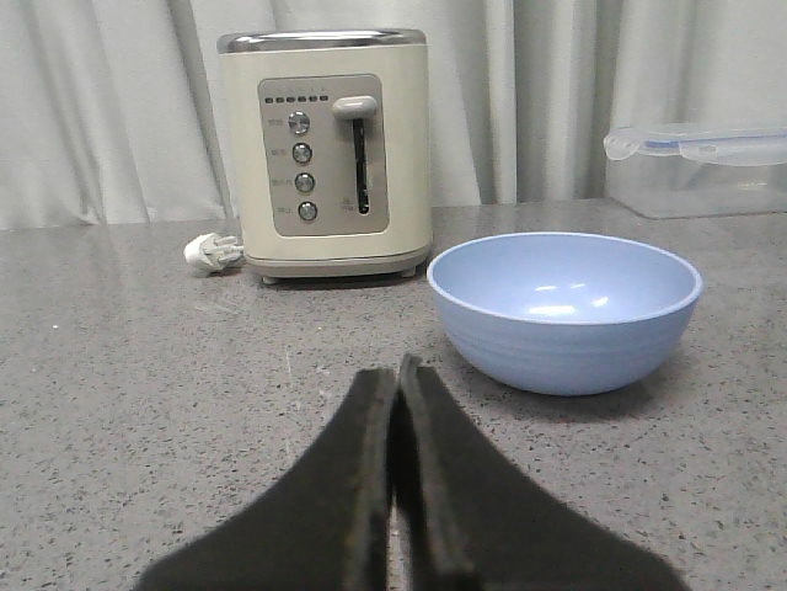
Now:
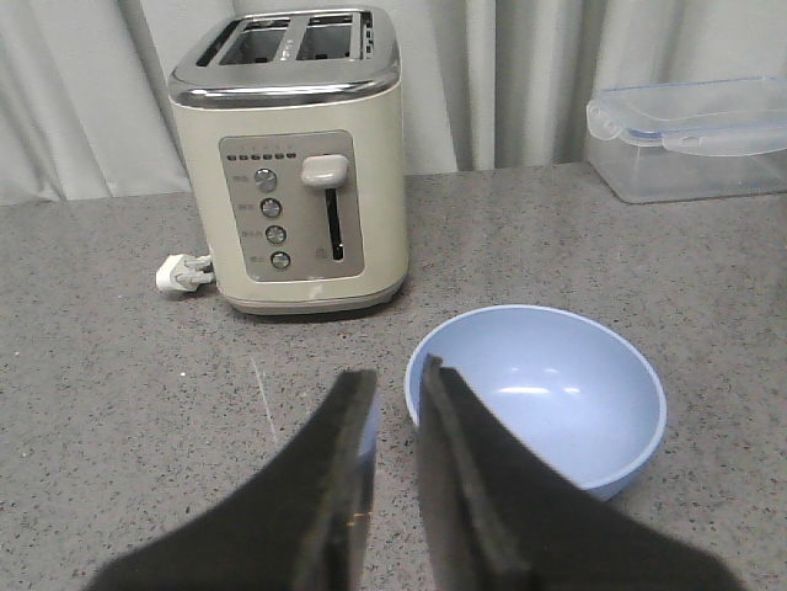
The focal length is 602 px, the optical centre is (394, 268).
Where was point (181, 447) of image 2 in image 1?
[193, 364]
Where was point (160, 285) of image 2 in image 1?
[189, 257]
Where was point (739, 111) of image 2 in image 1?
[752, 131]
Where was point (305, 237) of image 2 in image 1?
[333, 185]
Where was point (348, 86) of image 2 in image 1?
[378, 34]
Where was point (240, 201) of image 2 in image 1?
[273, 146]
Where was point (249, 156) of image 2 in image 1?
[284, 99]
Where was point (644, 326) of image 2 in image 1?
hidden
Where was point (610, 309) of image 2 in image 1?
hidden
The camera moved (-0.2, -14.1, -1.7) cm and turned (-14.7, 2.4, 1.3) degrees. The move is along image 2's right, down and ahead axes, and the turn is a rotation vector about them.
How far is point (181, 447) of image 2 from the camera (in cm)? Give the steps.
Same point in image 1: (193, 364)
Lens distortion: small
Without the rotation = (193, 364) rotated by (14.7, -2.4, -1.3) degrees = (167, 214)
Parallax in y = 214 - 447 = -233 px
Pixels from centre = 214 - 268 = -54 px
Depth = (focal length * move down - pixels from centre * move ahead) / parallax = (602 * (-14.1) - (-54) * (-1.7)) / (-233) = (-8488.2 - 91.8) / (-233) = -8580 / (-233) = 36.8 cm
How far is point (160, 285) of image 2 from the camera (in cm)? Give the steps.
Same point in image 1: (189, 257)
Lens distortion: small
Without the rotation = (189, 257) rotated by (14.7, -2.4, -1.3) degrees = (150, 102)
Parallax in y = 102 - 285 = -183 px
Pixels from centre = 102 - 268 = -166 px
Depth = (focal length * move down - pixels from centre * move ahead) / parallax = (602 * (-14.1) - (-166) * (-1.7)) / (-183) = (-8488.2 - 282.2) / (-183) = -8770.4 / (-183) = 47.9 cm
